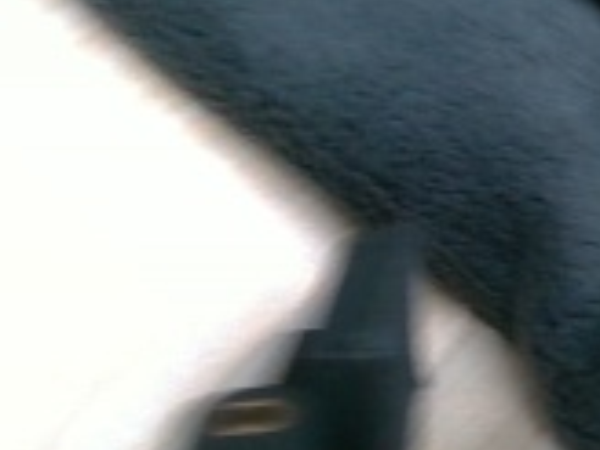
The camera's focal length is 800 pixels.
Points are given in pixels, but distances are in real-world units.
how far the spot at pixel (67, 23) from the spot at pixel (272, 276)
0.062 m

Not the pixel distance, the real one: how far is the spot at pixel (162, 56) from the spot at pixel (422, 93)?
0.046 m

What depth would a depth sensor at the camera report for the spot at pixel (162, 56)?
0.143 m

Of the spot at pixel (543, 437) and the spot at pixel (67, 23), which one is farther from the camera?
the spot at pixel (67, 23)

